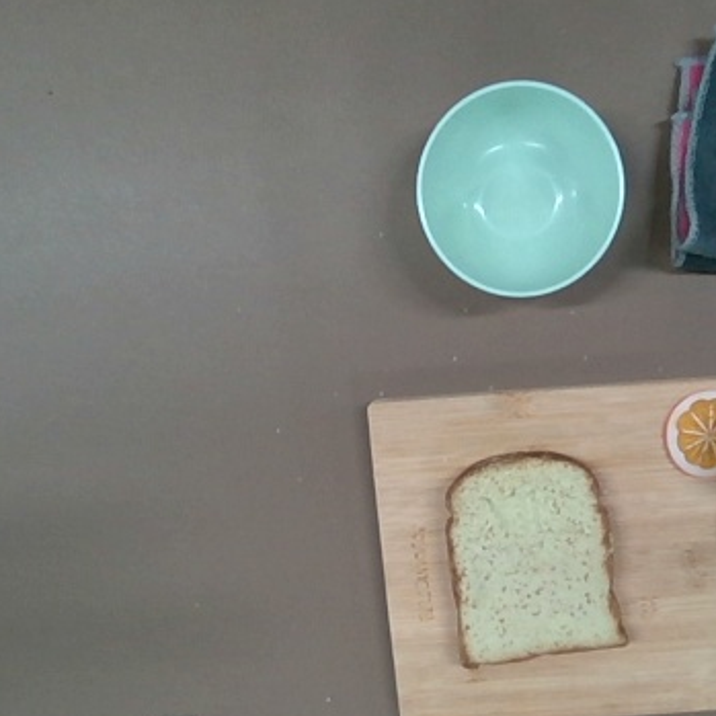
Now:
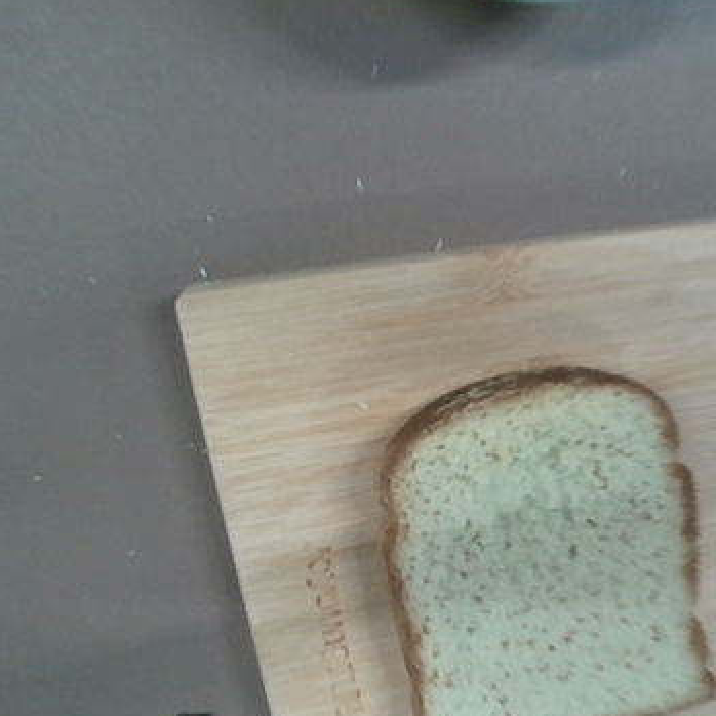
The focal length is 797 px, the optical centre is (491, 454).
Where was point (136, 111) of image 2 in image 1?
[361, 325]
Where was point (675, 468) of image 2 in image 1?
[598, 508]
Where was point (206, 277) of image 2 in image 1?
[382, 396]
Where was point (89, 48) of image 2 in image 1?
[346, 300]
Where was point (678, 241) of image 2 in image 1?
[607, 393]
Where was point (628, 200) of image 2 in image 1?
[588, 370]
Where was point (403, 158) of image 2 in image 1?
[475, 348]
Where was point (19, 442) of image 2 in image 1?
[295, 461]
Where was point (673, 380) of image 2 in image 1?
[606, 463]
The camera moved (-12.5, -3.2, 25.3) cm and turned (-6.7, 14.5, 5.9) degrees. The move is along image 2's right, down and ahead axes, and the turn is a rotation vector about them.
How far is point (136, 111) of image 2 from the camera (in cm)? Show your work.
Same point in image 1: (361, 325)
Lens distortion: small
Corrected for the turn = (361, 325) rotated by (6.7, -14.5, -5.9) degrees = (114, 239)
Parallax in y = 239 - 111 = 128 px
Pixels from centre = 239 - 454 = -215 px
Depth = (focal length * move down - pixels from centre * move ahead) / parallax = (797 * (-3.2) - (-215) * 25.3) / 128 = (-2550.4 - (-5439.5)) / 128 = 2889.1 / 128 = 22.6 cm
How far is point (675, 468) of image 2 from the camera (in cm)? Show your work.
Same point in image 1: (598, 508)
Lens distortion: small
Corrected for the turn = (598, 508) rotated by (6.7, -14.5, -5.9) degrees = (395, 414)
Parallax in x = 395 - 675 = -280 px
Pixels from centre = 395 - 491 = -96 px
Depth = (focal length * move right - pixels from centre * move ahead) / parallax = (797 * (-12.5) - (-96) * 25.3) / (-280) = (-9962.5 - (-2428.8)) / (-280) = -7533.7 / (-280) = 26.9 cm
